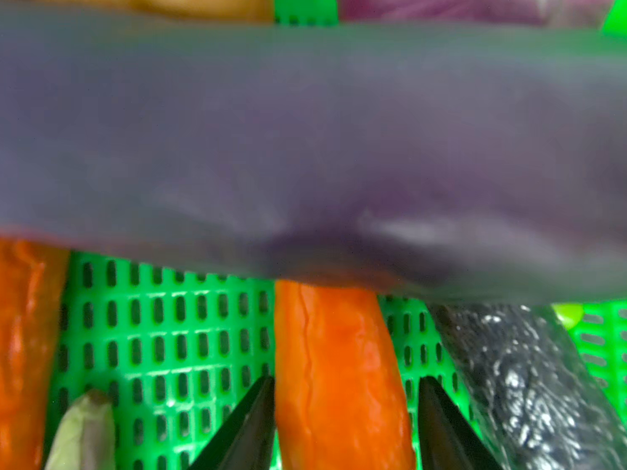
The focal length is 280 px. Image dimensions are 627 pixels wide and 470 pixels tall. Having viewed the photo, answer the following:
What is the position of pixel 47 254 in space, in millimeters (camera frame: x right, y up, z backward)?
(-69, -5, -83)

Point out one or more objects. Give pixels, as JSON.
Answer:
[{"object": "orange carrot", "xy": [342, 382]}, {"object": "purple vegetable", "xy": [330, 141]}]

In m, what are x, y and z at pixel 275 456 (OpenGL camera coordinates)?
(-0.013, -0.074, -0.103)

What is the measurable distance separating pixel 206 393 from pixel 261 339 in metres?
0.03

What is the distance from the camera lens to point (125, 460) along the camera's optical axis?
0.327 feet

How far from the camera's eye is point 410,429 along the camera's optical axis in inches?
2.77

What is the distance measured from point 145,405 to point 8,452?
0.03m

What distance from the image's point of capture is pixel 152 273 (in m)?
0.10

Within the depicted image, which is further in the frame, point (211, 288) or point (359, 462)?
point (211, 288)

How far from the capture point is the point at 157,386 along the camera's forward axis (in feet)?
0.33

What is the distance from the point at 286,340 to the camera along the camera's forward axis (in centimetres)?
7.8

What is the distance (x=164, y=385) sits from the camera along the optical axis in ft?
0.34

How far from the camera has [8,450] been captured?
8.0cm

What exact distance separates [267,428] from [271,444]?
0.01 meters

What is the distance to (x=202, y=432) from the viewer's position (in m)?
0.10

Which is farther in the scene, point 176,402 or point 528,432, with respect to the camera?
point 176,402

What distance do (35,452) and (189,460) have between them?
0.04 m
